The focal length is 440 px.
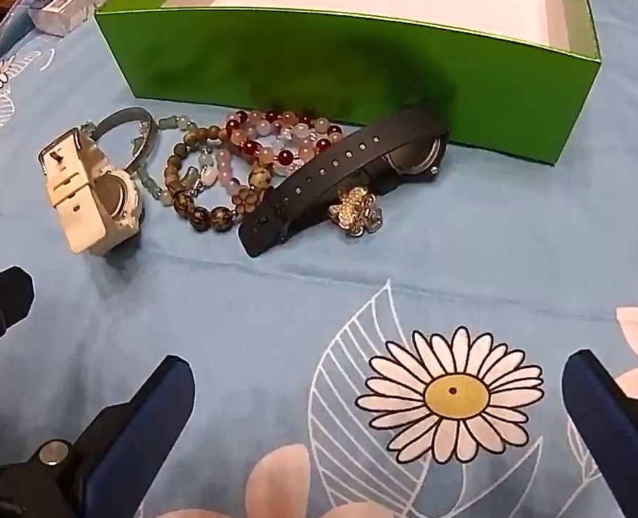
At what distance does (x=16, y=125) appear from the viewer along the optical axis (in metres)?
0.28

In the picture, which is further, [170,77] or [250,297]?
[170,77]

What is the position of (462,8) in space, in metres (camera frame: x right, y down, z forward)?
(0.103, -0.187, 0.279)

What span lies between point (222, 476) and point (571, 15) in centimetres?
29.4

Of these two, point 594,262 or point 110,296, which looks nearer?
point 594,262

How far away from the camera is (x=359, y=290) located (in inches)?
7.61

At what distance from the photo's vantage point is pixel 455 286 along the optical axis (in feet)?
0.62

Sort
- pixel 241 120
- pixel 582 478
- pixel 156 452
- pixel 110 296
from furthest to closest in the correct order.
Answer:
pixel 241 120, pixel 110 296, pixel 582 478, pixel 156 452

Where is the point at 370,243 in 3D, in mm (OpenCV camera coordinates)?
(24, -7, 203)

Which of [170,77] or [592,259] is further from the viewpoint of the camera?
[170,77]

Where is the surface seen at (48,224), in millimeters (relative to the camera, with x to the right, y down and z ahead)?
(-167, -18, 233)

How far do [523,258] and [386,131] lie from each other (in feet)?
0.28

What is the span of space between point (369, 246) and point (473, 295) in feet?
0.17

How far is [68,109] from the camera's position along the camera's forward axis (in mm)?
280

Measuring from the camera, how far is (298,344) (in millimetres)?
186

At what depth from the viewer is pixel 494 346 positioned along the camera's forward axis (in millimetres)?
174

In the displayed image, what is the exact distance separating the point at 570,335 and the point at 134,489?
176 millimetres

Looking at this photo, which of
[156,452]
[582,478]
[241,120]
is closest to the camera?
[156,452]

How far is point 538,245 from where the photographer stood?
191 mm

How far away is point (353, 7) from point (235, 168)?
0.536 feet

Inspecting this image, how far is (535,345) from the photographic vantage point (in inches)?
6.73

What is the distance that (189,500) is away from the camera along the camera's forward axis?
0.526 feet

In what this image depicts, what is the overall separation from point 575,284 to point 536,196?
5.0cm
